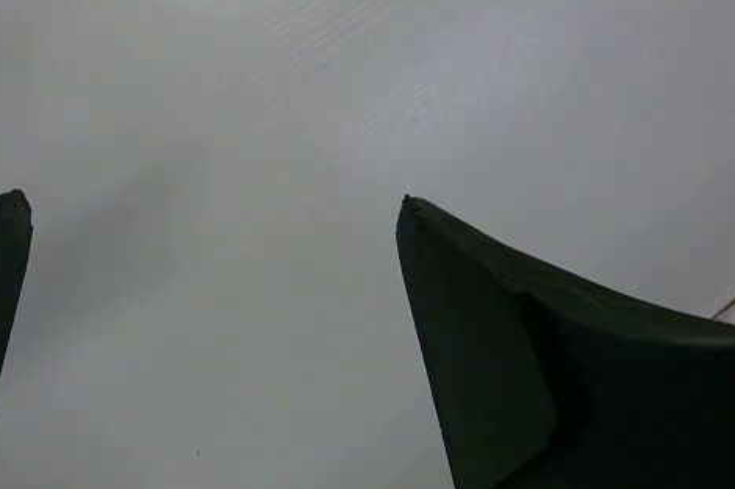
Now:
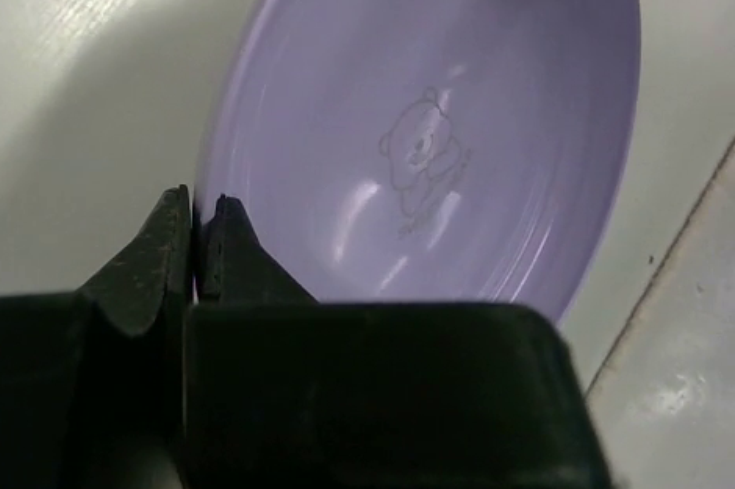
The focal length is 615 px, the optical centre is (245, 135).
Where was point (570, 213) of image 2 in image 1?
out of view
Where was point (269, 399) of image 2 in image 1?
on the gripper
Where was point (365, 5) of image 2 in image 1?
out of view
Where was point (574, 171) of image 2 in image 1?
out of view
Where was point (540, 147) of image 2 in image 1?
out of view
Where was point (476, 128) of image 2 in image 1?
out of view
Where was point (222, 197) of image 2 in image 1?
on the gripper
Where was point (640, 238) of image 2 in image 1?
out of view
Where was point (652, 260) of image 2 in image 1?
out of view
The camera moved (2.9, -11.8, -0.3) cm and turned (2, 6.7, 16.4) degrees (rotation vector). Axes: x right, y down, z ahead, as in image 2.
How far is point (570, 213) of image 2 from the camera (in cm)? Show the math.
Match in image 1: out of view, so can't triangulate
Depth by eye: about 23.3 cm
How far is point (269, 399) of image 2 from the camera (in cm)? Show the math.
Match in image 1: it moves with the camera, so can't triangulate
Depth by eye: about 3.2 cm
